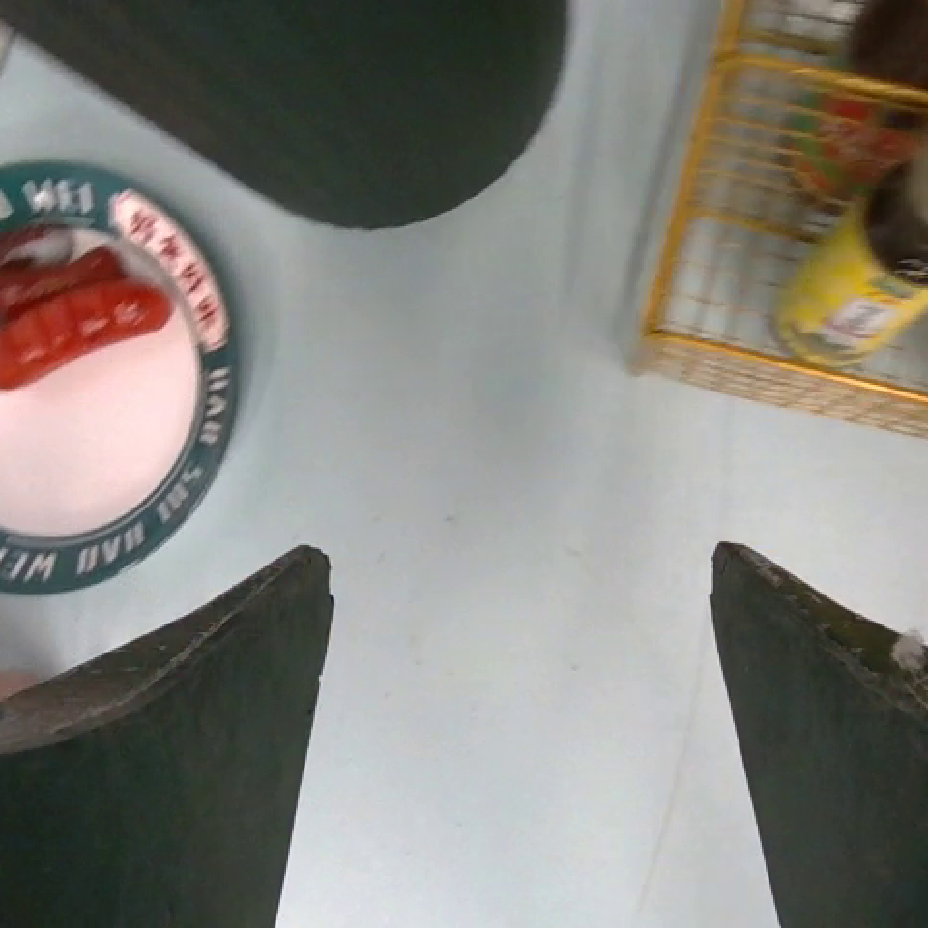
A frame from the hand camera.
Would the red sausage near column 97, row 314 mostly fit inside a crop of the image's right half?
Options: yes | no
no
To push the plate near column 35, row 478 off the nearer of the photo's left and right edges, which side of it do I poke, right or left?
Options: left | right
right
